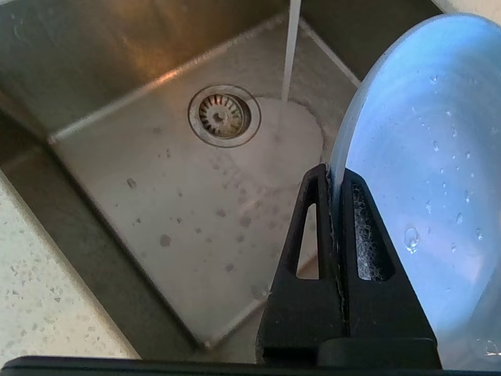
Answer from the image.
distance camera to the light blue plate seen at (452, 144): 19.6 cm
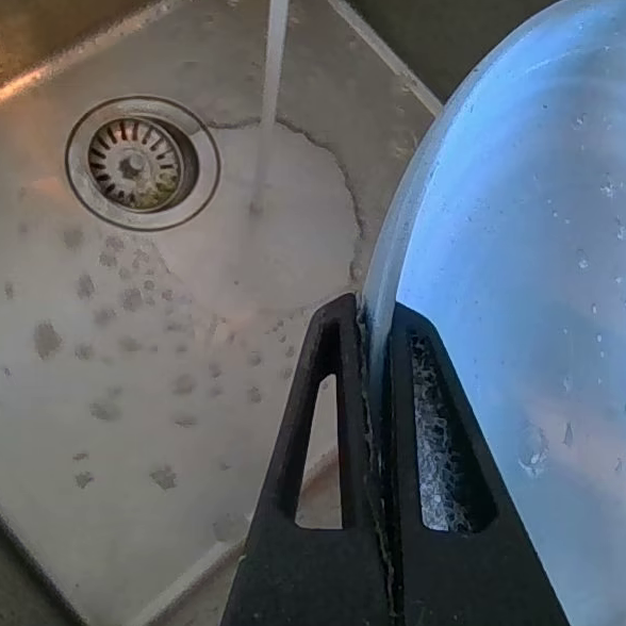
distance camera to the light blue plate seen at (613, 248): 19.4 cm
